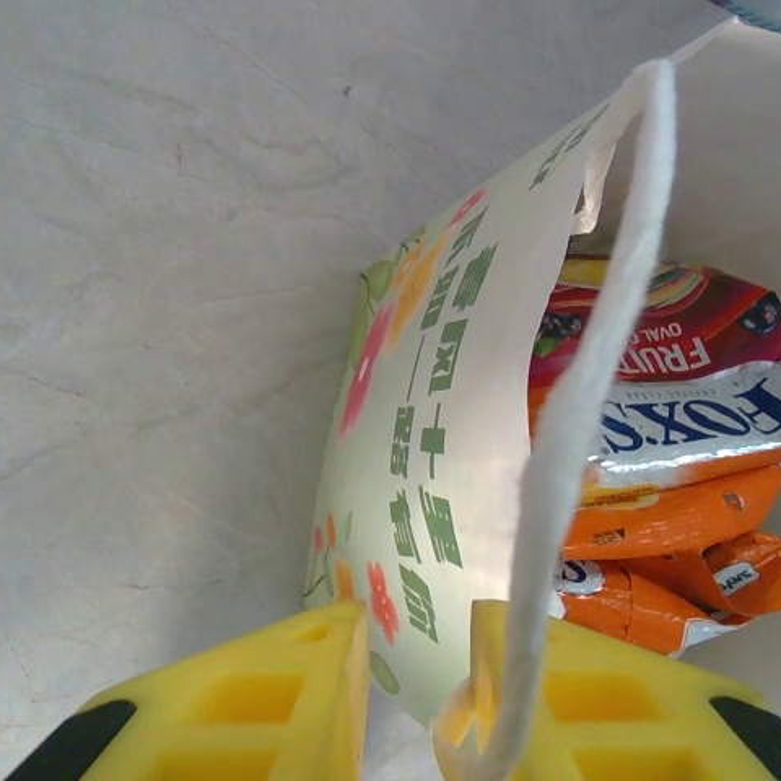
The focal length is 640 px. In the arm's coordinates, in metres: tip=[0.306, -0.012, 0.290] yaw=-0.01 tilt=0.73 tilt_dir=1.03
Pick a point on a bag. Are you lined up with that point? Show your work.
Bag: at (669, 472)
Where the gripper would land if it went straight down: (209, 534)
Gap right in the image ≈ 0.098 m
Gap up in the image ≈ 0.025 m
Image right, in the arm's axes = (cos(yaw), sin(yaw)) = (cos(-0.01), sin(-0.01)) = (1.000, -0.010)
Image up, in the arm's axes = (-sin(yaw), cos(yaw)) = (0.010, 1.000)
Move = gap right × image right + gap up × image up = 0.098 × (1.000, -0.010) + 0.025 × (0.010, 1.000) = (0.098, 0.024) m
Target = tip + move = (0.306, -0.012) + (0.098, 0.024) = (0.404, 0.012) m
Distance to move = √(0.098² + 0.024²) = 0.101 m
Lined up (within 0.02 m)? 0.101 ≥ 0.02, so no
